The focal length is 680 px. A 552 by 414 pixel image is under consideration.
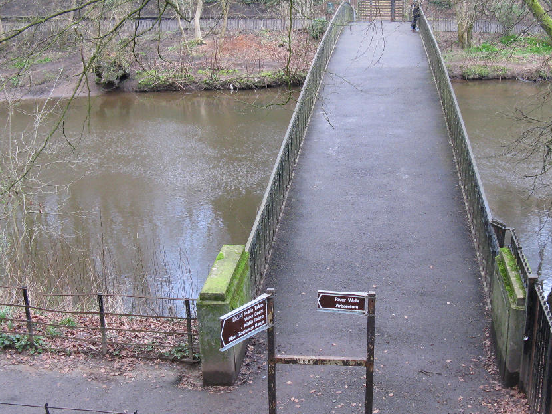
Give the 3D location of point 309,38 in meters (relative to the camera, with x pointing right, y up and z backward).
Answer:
(1.82, 8.94, -36.29)

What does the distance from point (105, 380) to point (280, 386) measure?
7.38 feet

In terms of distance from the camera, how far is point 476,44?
36.9 m

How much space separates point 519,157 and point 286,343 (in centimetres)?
1570

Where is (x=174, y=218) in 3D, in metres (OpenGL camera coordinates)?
(-2.82, -0.34, -19.10)

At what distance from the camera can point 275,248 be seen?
1102cm

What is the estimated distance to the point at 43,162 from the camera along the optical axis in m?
23.4

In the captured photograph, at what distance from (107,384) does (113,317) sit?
3.41 metres

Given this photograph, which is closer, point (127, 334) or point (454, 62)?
point (127, 334)

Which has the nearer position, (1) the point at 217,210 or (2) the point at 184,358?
(2) the point at 184,358

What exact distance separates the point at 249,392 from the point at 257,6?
41.2 m

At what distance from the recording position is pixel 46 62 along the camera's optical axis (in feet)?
125

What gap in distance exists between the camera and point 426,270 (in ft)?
33.5

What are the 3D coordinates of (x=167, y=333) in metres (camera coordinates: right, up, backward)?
(-1.49, -1.75, -9.37)

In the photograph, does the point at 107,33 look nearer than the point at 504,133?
Yes

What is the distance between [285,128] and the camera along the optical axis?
1073 inches

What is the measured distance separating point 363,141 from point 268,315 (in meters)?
10.5

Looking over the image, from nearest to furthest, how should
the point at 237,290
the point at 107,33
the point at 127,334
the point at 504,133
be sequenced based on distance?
the point at 107,33 < the point at 237,290 < the point at 127,334 < the point at 504,133

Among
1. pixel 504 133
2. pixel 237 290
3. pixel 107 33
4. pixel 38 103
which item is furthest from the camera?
pixel 38 103

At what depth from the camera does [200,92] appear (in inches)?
1331

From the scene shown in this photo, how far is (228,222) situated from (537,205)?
343 inches

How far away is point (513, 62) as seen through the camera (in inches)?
1317

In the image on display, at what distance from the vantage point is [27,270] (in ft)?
47.7
